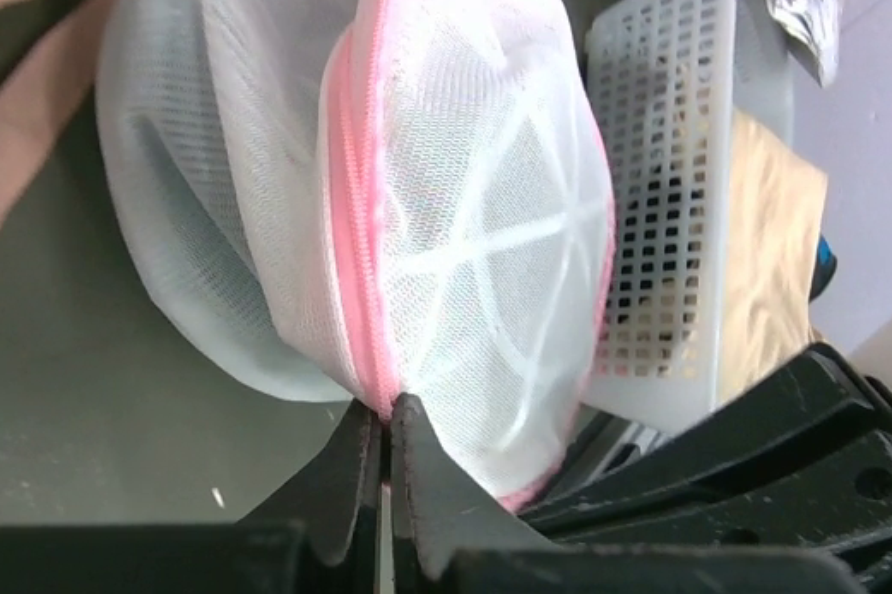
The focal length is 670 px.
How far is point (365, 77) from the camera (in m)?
0.129
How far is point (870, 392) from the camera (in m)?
0.175
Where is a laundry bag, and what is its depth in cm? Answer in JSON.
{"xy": [351, 142], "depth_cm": 12.7}
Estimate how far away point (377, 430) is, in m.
0.121
